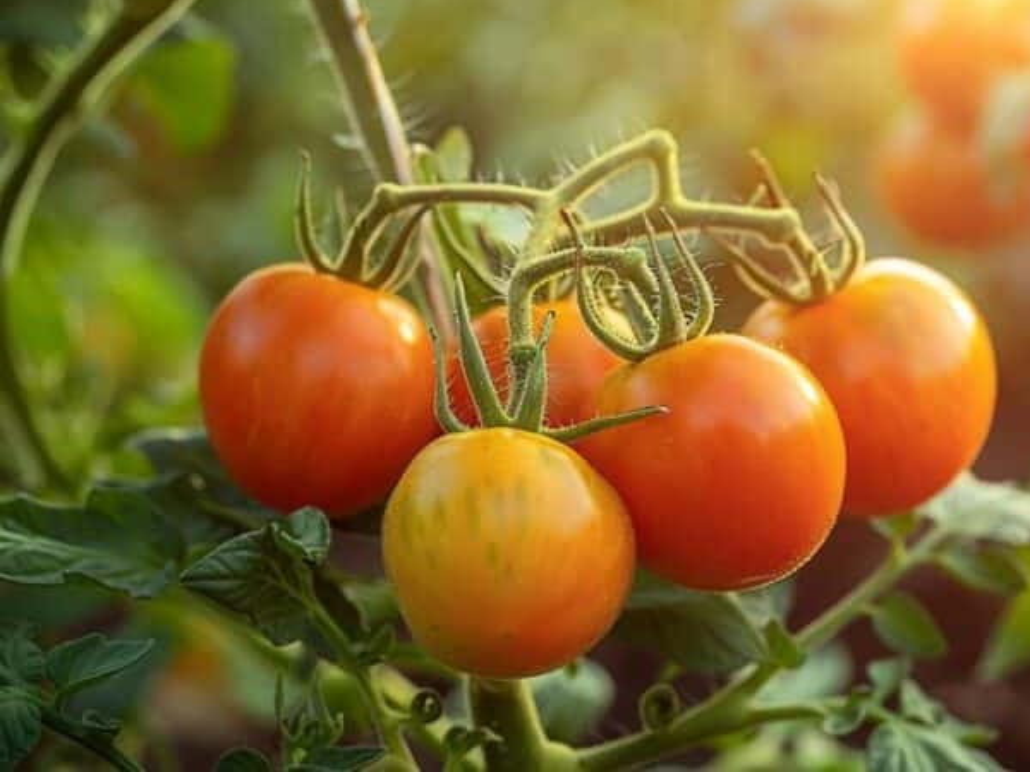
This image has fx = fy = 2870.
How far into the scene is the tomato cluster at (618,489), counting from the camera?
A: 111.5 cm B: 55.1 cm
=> B: 55.1 cm
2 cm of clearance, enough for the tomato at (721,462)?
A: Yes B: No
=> B: No
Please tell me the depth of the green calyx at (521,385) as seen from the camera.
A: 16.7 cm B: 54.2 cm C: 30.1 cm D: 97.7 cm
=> B: 54.2 cm
